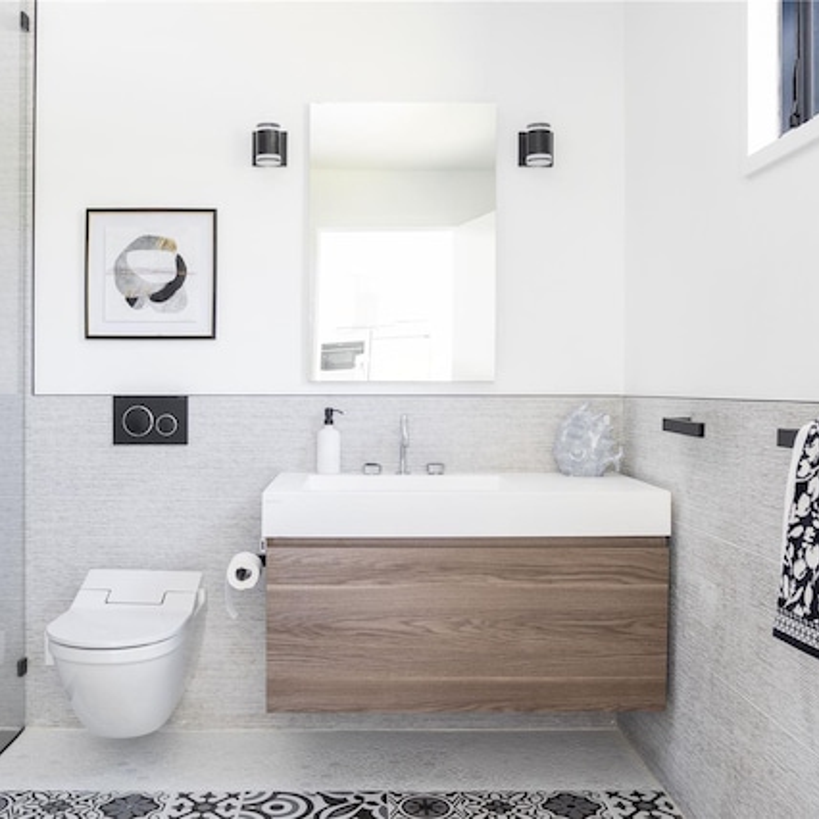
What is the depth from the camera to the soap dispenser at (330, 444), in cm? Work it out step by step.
Edge pixels: (329, 407), (328, 474)
True size across the view ~ 21.0 cm
Size in the image = sqrt((329 - 328)**2 + (474 - 407)**2) = 67 px
Focal length ~ 820 px
Depth = focal length * true size / size in the image = 820 * 21.0 / 67 = 257.0 cm
